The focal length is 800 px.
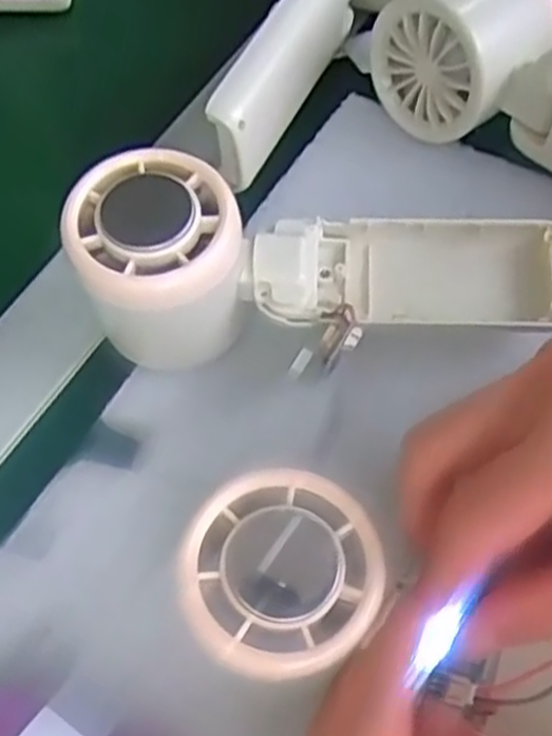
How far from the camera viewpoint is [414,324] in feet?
0.894

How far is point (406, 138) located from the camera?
1.133ft

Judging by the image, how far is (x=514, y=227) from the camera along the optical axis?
289 millimetres

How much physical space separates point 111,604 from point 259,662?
8.0 cm

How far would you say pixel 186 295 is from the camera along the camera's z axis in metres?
0.258

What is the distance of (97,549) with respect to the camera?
270 millimetres

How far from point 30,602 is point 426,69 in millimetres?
242

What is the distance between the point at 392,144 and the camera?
35.1 cm

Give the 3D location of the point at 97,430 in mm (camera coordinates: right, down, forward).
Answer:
(-64, 23, 293)

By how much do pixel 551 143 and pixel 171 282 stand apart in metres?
0.160

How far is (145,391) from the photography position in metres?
0.297

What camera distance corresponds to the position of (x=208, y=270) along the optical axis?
25.8 centimetres

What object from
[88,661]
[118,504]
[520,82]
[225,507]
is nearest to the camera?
[225,507]

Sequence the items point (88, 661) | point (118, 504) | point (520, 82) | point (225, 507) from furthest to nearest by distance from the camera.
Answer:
point (520, 82) > point (118, 504) > point (88, 661) > point (225, 507)

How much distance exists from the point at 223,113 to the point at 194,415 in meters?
0.108

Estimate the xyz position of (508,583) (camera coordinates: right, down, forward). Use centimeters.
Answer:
(6.2, 5.7, 20.6)

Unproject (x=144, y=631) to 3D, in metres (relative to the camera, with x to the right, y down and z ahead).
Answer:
(-0.043, 0.086, 0.256)

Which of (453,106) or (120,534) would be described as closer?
(120,534)

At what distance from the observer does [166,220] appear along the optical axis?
264mm

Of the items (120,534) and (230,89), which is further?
(230,89)

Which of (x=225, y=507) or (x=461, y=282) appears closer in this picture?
(x=225, y=507)

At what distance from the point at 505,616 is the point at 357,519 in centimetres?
4.7
